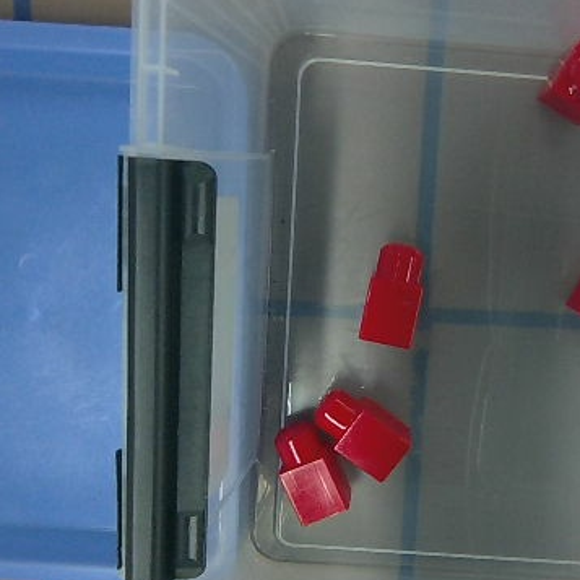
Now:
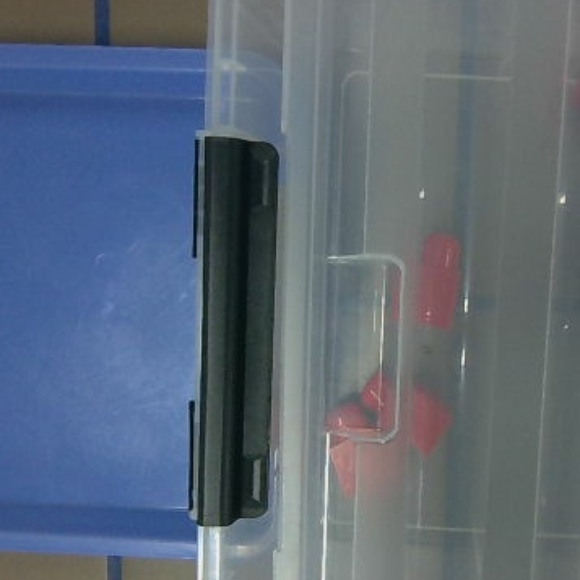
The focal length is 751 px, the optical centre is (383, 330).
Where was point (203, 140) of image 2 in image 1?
[127, 159]
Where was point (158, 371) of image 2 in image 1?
[92, 382]
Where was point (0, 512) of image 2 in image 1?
out of view
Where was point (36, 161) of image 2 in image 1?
out of view
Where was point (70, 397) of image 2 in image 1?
out of view
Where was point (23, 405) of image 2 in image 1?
out of view
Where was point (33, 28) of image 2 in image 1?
out of view
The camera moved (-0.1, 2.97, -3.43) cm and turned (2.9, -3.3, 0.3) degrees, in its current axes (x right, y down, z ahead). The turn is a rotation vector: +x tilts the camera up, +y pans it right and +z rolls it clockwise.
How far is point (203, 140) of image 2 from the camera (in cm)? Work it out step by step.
In image 1: (127, 159)
Lens distortion: small
Without the rotation = (127, 159) rotated by (-2.9, 3.3, -0.3) degrees = (176, 202)
Disparity in y = 202 - 140 = 62 px
Pixels from centre = 202 - 330 = -128 px
Depth = (focal length * move down - pixels from centre * move ahead) / disparity = (751 * 2.97 - (-128) * (-3.43)) / 62 = (2230.47 - 439.04) / 62 = 1791.43 / 62 = 28.9 cm
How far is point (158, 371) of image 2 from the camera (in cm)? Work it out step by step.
In image 1: (92, 382)
Lens distortion: small
Without the rotation = (92, 382) rotated by (-2.9, 3.3, -0.3) degrees = (140, 420)
Disparity in y = 420 - 371 = 49 px
Pixels from centre = 420 - 330 = 90 px
Depth = (focal length * move down - pixels from centre * move ahead) / disparity = (751 * 2.97 - 90 * (-3.43)) / 49 = (2230.47 - (-308.7)) / 49 = 2539.17 / 49 = 51.8 cm
